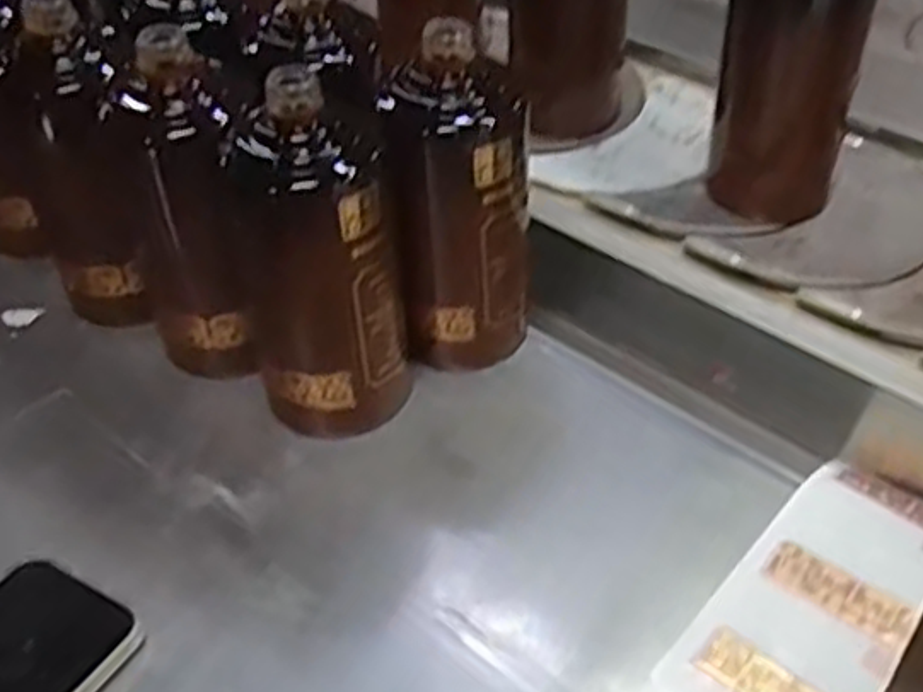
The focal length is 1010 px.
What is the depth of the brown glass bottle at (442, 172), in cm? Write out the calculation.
Opposite edges: (451, 16), (451, 369)
Real size ~ 18.7 cm
Apparent size = 369 - 16 = 353 px
Distance = focal length * real size / apparent size = 1010 * 18.7 / 353 = 53.5 cm
